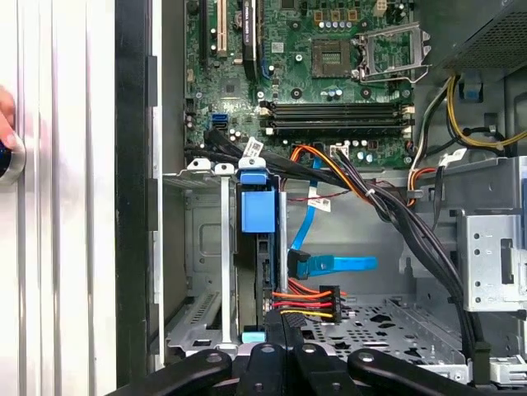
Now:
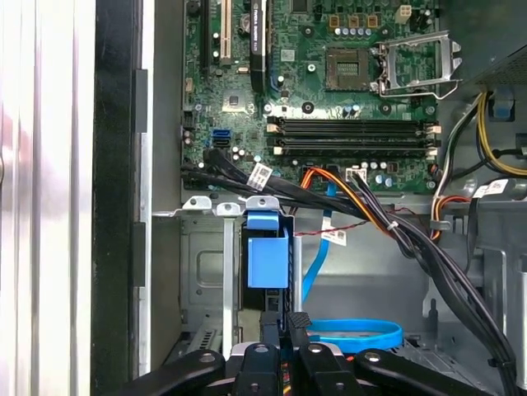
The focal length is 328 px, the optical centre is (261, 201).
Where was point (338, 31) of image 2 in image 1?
[321, 25]
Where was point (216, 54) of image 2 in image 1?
[213, 47]
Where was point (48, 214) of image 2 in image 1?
[66, 194]
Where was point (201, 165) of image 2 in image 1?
[202, 146]
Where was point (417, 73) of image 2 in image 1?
[394, 60]
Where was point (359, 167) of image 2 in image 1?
[342, 144]
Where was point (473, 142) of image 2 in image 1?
[445, 121]
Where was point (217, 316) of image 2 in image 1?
[219, 282]
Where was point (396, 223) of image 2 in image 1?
[373, 190]
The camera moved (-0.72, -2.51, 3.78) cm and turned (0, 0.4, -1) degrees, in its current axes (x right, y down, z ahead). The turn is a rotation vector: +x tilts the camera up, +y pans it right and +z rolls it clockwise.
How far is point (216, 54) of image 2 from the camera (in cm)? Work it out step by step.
Same point in image 1: (213, 47)
Lens distortion: small
Corrected for the turn = (213, 47) rotated by (0, -0.4, 1) degrees = (213, 46)
Disparity in y = 46 - 54 = -8 px, too small to triangulate
Estimated depth ≈ 30.6 cm
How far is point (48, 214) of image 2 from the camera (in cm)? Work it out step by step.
Same point in image 1: (66, 194)
Lens distortion: small
Corrected for the turn = (66, 194) rotated by (0, -0.4, 1) degrees = (63, 191)
Disparity in y = 191 - 214 = -23 px
Pixels from centre = 191 - 201 = -10 px
Depth = (focal length × move down - pixels from centre × move ahead) / disparity = (328 × (-2.51) - (-10) × 3.78) / (-23) = (-823.28 - (-37.8)) / (-23) = -785.48 / (-23) = 34.2 cm
